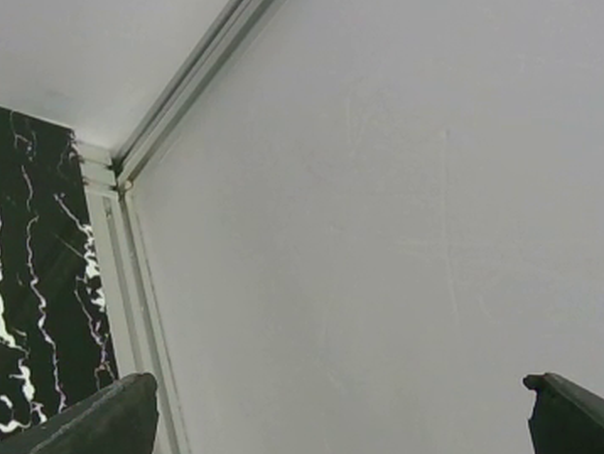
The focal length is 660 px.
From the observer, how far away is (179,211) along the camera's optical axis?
0.70 meters

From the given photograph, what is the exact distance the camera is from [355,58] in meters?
0.56

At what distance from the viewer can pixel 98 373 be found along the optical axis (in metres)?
0.57

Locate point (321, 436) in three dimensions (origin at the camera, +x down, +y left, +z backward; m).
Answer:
(0.166, -0.015, -0.510)

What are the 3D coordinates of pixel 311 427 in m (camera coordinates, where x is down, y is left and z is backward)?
(0.162, -0.007, -0.519)

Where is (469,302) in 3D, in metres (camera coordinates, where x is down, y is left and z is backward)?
(0.051, -0.113, -0.435)

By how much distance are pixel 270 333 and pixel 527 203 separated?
25.4 centimetres

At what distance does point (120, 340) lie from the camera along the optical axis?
0.61 meters

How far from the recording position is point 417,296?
467mm

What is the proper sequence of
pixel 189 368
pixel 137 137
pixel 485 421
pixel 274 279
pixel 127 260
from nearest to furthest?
1. pixel 485 421
2. pixel 274 279
3. pixel 189 368
4. pixel 127 260
5. pixel 137 137

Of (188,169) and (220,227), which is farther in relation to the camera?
(188,169)

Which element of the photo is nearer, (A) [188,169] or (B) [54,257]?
(B) [54,257]

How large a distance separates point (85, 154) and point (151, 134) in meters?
0.07

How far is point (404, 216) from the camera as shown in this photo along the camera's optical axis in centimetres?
48.9

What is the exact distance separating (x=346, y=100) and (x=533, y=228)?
20.7cm

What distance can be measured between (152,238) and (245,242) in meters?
0.16

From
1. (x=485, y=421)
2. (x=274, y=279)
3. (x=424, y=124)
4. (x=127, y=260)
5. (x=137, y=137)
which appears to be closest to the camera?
(x=485, y=421)

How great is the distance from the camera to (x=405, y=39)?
1.700 ft

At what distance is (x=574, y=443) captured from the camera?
0.11m

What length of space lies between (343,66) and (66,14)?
26.1cm

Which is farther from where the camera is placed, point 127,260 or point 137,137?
point 137,137

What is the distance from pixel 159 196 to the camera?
0.74 meters

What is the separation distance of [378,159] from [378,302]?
111 mm
